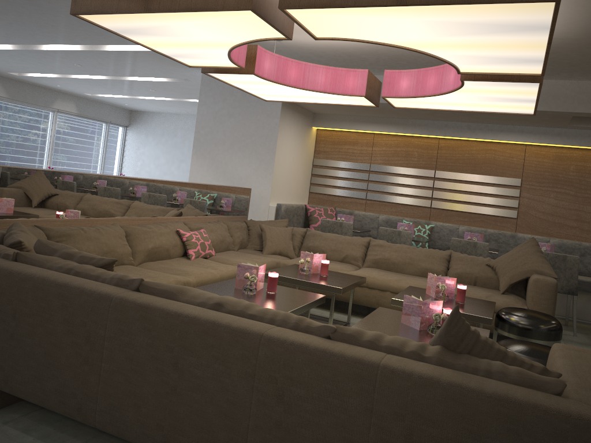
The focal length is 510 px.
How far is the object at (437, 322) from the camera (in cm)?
274.0
